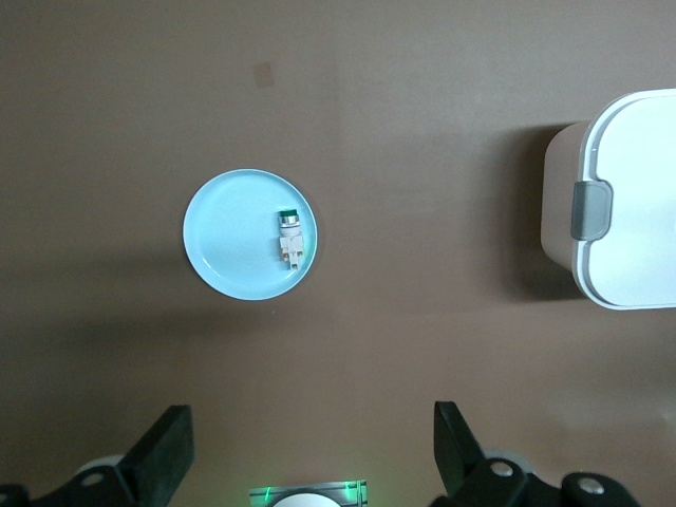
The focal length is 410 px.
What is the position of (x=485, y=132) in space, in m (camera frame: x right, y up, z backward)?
(0.199, 0.173, -0.563)

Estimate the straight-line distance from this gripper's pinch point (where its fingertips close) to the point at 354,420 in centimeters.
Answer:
53.3

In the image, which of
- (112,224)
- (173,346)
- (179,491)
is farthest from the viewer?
(179,491)

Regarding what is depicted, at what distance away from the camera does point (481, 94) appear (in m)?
0.551

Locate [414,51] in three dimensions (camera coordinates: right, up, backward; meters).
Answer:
(0.096, 0.272, -0.536)

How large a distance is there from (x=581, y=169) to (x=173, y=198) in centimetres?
50.9

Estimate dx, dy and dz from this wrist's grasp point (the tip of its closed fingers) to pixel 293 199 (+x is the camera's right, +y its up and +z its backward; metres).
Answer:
(-0.057, 0.144, -0.405)

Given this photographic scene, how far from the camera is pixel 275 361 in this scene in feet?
2.065

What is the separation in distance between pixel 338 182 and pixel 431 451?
1.526 ft

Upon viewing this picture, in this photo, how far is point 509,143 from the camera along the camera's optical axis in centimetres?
56.7

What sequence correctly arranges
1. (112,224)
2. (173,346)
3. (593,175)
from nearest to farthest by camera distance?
(593,175) < (112,224) < (173,346)

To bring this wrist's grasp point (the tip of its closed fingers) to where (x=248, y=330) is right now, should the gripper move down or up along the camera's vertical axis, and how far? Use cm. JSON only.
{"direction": "down", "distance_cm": 4.6}

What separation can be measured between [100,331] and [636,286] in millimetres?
713

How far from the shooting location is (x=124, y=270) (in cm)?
58.9

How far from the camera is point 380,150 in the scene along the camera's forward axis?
1.850ft

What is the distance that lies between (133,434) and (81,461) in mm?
99

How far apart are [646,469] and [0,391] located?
105.9 cm

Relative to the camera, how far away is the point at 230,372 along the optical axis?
631mm

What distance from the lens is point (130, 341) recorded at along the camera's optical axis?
614 millimetres

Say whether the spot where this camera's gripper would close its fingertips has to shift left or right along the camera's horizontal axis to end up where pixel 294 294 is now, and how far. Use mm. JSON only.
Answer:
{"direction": "left", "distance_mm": 60}

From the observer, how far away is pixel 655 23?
53.8 cm

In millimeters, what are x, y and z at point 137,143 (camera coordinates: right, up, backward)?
(-275, 156, -550)

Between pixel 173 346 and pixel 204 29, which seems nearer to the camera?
pixel 204 29

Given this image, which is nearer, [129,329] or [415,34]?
[415,34]

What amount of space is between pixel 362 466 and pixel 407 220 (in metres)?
0.415

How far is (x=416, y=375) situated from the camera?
0.642m
